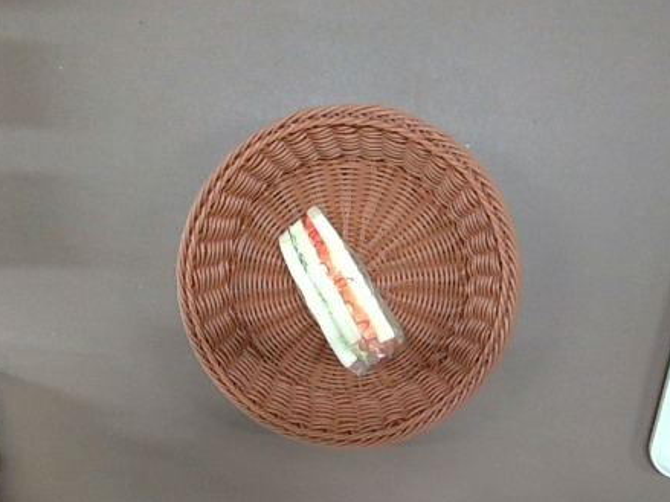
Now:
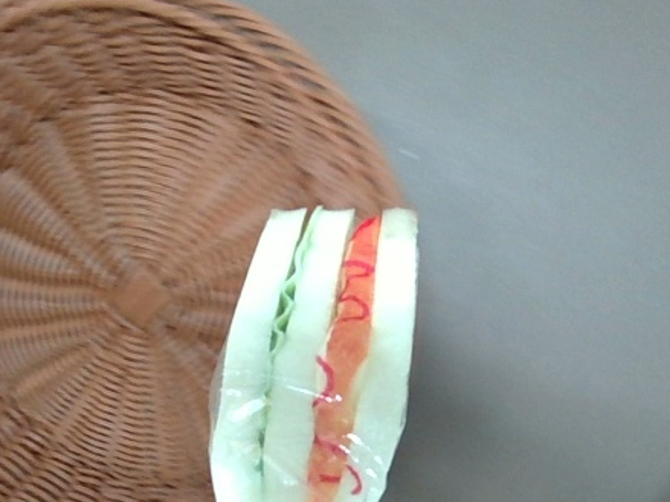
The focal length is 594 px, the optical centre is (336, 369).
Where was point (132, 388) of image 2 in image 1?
hidden
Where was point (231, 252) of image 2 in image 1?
[388, 237]
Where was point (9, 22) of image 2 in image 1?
[248, 155]
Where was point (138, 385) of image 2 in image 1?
hidden
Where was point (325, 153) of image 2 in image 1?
[437, 163]
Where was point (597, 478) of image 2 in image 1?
[632, 288]
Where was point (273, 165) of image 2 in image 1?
[398, 179]
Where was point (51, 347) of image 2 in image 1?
[295, 331]
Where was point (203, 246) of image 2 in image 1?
[371, 239]
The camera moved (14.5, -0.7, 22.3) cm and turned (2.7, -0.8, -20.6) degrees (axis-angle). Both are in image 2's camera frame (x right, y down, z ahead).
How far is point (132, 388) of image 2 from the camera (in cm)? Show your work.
Same point in image 1: hidden, so can't triangulate
Estimated depth ~ 34.1 cm
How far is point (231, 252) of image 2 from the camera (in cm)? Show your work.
Same point in image 1: (388, 237)
Lens distortion: small
Without the rotation = (388, 237) rotated by (-2.7, 0.8, 20.6) degrees = (434, 293)
Shift in x = 434 - 231 = 203 px
Pixels from centre = 434 - 336 = 98 px
Depth = (focal length * move right - pixels from centre * move ahead) / shift = (594 * 14.5 - 98 * 22.3) / 203 = (8613 - 2185.4) / 203 = 6427.6 / 203 = 31.7 cm
